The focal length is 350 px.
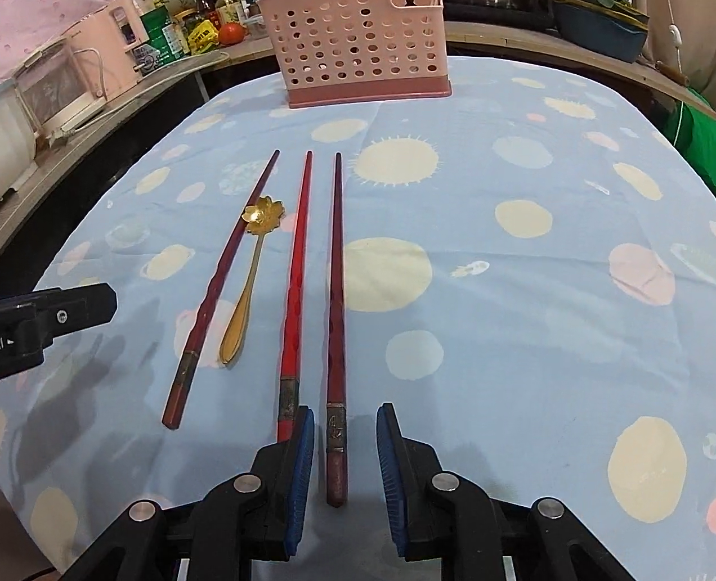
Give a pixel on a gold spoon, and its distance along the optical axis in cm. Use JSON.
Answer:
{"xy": [248, 279], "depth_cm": 19.0}

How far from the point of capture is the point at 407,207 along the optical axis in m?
0.207

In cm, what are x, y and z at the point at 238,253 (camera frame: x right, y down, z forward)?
(-7.4, -2.4, 20.7)

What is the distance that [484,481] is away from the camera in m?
0.106

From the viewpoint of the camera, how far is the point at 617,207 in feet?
0.605

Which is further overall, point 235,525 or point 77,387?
point 77,387

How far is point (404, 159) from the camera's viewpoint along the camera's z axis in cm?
24.3

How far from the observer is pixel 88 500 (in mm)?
115

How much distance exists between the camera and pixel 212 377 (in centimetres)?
15.3

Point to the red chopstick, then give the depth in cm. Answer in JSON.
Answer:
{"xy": [294, 301], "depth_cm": 17.1}

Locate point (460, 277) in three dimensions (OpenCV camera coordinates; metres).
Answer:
(0.050, -0.007, 0.168)

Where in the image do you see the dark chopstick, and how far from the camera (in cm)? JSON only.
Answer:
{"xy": [335, 319], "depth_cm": 16.2}

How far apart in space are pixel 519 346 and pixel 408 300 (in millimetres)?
55

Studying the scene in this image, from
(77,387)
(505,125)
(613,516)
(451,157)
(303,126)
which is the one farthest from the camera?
(303,126)

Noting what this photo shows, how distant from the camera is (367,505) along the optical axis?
10.8 cm

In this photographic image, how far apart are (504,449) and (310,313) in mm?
106

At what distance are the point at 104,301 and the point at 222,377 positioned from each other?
0.068 m

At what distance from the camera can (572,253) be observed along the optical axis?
6.52 inches

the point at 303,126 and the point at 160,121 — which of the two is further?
the point at 160,121

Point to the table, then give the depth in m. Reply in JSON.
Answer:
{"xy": [540, 347], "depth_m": 0.136}

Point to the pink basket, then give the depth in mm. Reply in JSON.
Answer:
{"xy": [361, 37], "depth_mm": 288}

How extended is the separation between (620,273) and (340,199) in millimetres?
176
